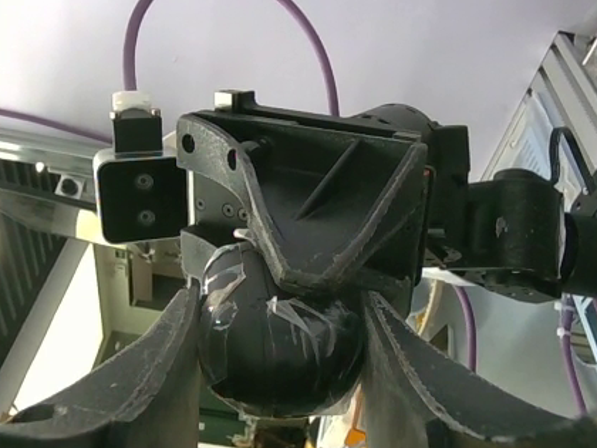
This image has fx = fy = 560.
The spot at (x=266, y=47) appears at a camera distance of 67 centimeters.
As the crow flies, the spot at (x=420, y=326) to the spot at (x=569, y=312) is 32 centimeters.
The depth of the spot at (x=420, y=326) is 82 centimeters.
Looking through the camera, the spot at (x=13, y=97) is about 72 centimeters away.
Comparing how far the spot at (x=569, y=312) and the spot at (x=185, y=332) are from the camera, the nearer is the spot at (x=185, y=332).
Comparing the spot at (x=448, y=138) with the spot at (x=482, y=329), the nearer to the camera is the spot at (x=448, y=138).
